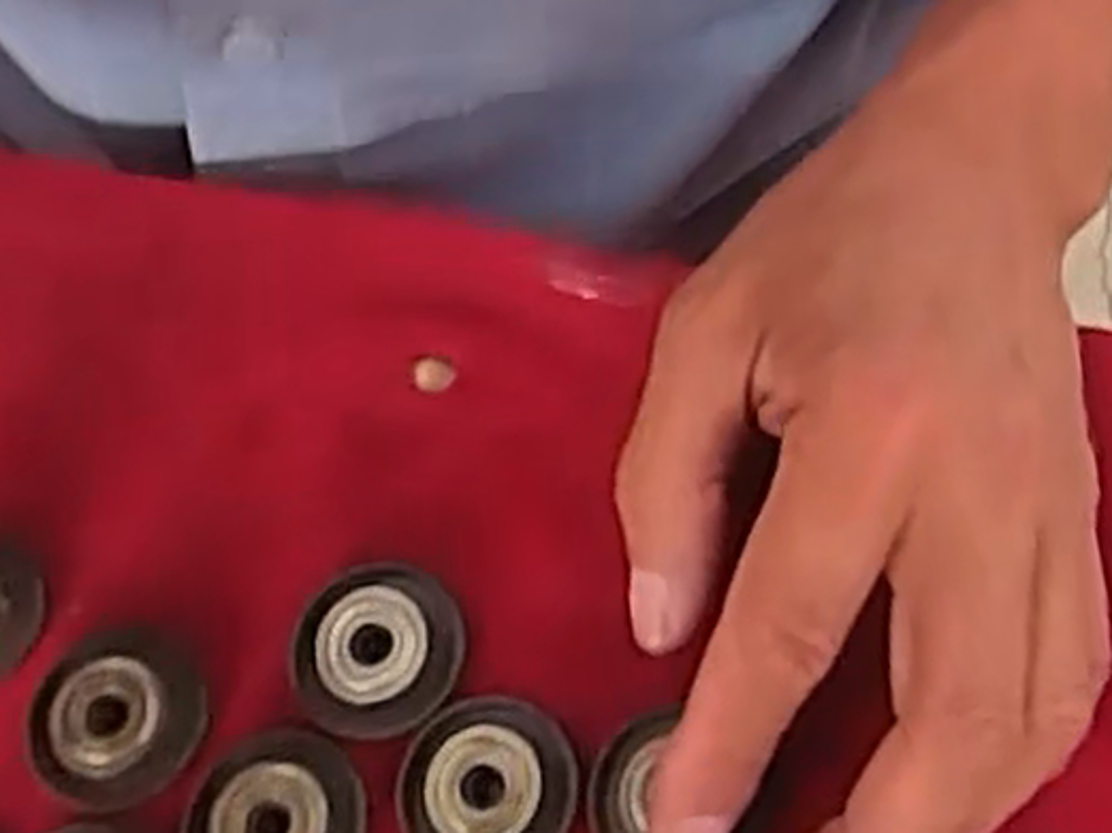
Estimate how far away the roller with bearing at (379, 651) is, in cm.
31.9
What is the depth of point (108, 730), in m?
0.30
